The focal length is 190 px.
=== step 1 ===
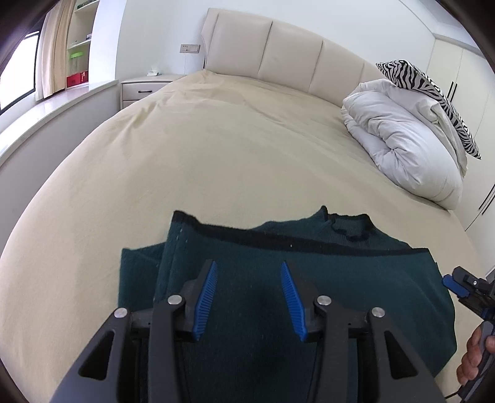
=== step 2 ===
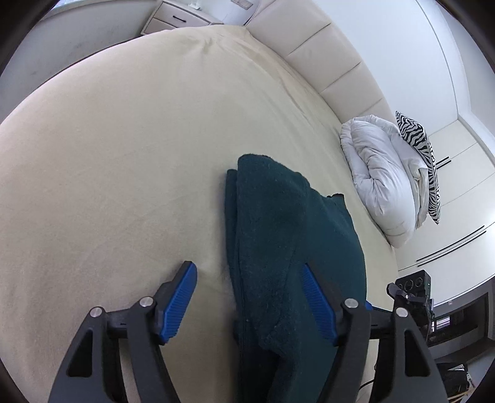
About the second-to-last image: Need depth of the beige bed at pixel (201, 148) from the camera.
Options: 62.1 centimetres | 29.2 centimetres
29.2 centimetres
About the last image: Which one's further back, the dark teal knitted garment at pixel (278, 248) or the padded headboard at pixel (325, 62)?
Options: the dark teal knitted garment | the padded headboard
the padded headboard
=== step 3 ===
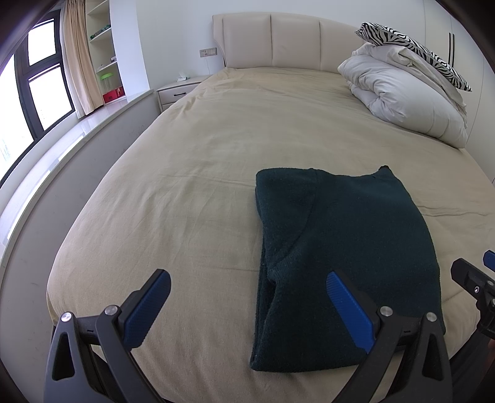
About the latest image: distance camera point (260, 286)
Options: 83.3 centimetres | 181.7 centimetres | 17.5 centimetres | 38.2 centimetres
17.5 centimetres
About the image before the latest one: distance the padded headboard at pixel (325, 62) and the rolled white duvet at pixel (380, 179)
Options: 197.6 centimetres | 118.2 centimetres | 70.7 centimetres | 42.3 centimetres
118.2 centimetres
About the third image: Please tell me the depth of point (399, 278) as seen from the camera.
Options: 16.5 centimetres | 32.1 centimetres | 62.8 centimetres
16.5 centimetres
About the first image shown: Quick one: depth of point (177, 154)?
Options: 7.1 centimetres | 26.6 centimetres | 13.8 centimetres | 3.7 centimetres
26.6 centimetres
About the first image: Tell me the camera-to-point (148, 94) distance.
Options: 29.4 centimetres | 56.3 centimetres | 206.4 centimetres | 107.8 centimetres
107.8 centimetres
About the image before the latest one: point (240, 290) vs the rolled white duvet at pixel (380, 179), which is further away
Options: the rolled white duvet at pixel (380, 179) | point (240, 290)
the rolled white duvet at pixel (380, 179)
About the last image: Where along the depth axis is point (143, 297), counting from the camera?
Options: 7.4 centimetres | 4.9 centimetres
7.4 centimetres
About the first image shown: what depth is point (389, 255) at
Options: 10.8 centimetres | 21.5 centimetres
21.5 centimetres
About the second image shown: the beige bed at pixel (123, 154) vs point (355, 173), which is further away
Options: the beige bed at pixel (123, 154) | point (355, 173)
point (355, 173)
